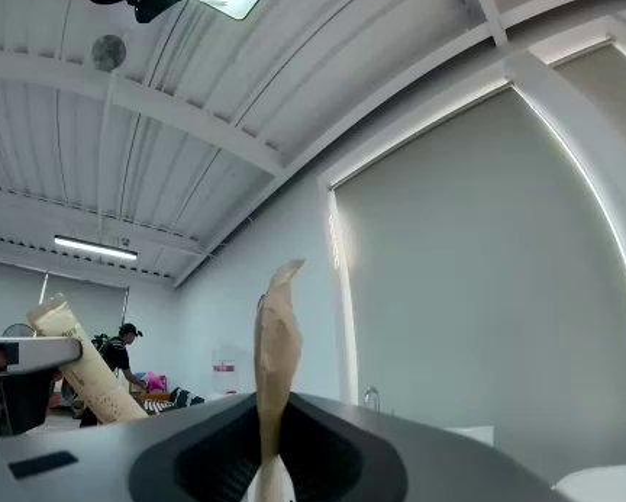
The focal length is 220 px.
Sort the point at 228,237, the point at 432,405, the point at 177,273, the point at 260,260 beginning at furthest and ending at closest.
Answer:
the point at 177,273, the point at 228,237, the point at 260,260, the point at 432,405

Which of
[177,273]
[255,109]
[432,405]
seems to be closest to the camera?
[432,405]

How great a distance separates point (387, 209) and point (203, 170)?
1752 mm

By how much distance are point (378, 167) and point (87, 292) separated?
5.38 meters

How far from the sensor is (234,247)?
8.949 feet

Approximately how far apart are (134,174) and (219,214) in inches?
44.72

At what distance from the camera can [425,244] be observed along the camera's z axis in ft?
4.29

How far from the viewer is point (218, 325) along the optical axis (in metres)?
2.49

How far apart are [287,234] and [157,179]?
1.56m

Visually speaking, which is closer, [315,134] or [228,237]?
[315,134]

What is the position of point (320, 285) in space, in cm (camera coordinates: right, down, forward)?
(5.9, 23.9, 154.0)

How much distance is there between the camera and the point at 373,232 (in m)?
1.58

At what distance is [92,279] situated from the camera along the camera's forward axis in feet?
10.04

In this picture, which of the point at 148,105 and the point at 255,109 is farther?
the point at 255,109

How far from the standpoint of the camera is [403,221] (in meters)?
1.45

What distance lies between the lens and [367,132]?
1.64m

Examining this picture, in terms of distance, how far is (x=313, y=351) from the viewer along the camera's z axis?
139.2cm

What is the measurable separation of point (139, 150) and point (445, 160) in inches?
97.77

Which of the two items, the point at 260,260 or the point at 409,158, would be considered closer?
the point at 409,158

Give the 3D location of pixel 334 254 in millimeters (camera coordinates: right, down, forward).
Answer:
(153, 25, 1607)

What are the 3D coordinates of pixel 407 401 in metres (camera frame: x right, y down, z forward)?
(0.578, 0.831, 1.065)

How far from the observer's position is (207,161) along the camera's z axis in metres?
1.93

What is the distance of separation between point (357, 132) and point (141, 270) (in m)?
4.70
